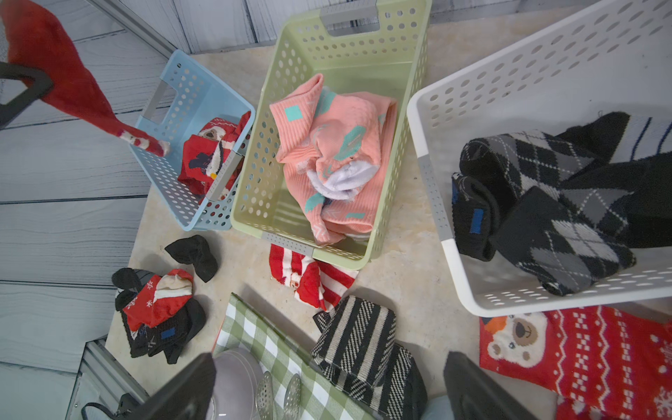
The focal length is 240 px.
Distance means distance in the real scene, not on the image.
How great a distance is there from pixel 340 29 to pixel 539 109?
0.27 meters

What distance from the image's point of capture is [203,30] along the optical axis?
1.660 feet

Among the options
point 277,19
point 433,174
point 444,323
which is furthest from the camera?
point 277,19

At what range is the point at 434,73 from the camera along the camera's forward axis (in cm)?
31.9

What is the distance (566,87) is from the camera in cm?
25.2

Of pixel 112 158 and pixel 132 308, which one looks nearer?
pixel 132 308

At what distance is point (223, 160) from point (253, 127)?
0.10 m

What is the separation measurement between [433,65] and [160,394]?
40.1 cm

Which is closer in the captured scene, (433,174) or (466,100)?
(433,174)

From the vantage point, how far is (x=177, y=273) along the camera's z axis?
453 millimetres

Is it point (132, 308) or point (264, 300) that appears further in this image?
point (132, 308)

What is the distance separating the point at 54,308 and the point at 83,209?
0.21 m

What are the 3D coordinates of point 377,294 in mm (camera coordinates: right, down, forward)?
(61, 88, 311)

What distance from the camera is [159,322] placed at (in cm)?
43.4

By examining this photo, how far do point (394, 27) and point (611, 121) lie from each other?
242 mm

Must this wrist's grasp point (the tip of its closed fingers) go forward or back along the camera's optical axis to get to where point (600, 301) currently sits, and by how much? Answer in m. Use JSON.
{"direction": "forward", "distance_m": 0.071}

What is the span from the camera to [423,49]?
0.28 m

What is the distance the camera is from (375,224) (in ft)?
0.79

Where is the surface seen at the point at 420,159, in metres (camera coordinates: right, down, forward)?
(0.088, -0.058, 0.231)

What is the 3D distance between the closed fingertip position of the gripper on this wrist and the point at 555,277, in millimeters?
198

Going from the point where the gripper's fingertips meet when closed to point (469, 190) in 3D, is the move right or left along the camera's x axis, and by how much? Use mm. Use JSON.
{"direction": "right", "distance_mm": 122}

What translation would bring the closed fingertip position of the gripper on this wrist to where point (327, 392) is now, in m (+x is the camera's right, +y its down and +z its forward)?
(-0.006, 0.155, 0.212)

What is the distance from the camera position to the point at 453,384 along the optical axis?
8.7 centimetres

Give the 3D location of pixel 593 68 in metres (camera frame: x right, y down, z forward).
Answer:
(0.271, -0.150, 0.244)

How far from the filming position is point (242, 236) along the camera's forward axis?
42.3 cm

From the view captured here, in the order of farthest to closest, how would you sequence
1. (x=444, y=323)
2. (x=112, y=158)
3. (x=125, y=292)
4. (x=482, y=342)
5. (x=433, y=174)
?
1. (x=112, y=158)
2. (x=125, y=292)
3. (x=444, y=323)
4. (x=482, y=342)
5. (x=433, y=174)

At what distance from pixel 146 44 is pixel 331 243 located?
2.147 ft
